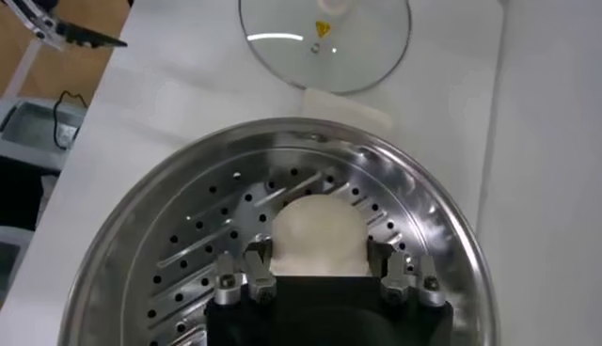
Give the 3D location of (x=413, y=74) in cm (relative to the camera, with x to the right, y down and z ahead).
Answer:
(18.7, -17.5, 53.5)

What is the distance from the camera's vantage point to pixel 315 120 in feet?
0.785

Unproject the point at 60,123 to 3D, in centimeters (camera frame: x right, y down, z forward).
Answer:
(-75.4, -16.4, 95.5)

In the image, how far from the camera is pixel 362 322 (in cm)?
13.2

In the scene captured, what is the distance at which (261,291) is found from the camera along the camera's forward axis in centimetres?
14.9

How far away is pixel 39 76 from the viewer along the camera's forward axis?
3.623ft

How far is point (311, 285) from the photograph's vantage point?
163 mm

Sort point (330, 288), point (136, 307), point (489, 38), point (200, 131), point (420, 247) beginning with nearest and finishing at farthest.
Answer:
point (330, 288)
point (136, 307)
point (420, 247)
point (200, 131)
point (489, 38)

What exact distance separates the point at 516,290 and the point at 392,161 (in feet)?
1.228

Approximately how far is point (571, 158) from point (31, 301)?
0.799m

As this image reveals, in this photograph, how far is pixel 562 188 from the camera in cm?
49.9

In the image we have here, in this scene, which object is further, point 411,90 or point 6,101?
point 6,101

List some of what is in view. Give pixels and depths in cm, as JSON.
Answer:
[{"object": "cream-white baozi", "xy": [315, 230], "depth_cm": 23.7}]

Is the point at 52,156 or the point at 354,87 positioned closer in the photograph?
the point at 354,87

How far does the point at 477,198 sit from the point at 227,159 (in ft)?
1.397

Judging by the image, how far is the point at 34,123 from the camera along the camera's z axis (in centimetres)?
94.2

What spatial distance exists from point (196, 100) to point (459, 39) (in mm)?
472

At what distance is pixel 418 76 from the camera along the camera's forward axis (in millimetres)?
535
